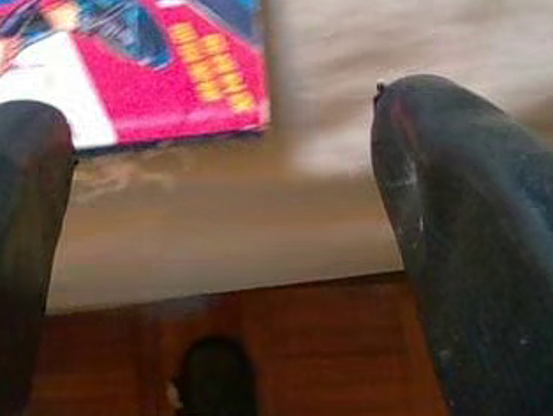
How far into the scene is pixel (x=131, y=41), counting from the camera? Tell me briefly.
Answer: I'd estimate 23.3 centimeters.
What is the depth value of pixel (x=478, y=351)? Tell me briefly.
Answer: I'd estimate 7.5 centimeters.
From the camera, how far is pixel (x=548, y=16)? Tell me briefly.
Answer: Looks like 24.0 centimeters.
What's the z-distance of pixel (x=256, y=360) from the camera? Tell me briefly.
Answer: 68.9 centimeters from the camera.
